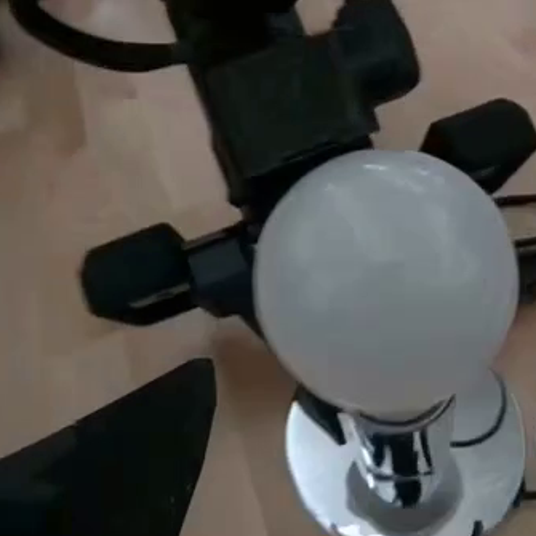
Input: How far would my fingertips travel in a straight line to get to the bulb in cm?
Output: 2.5
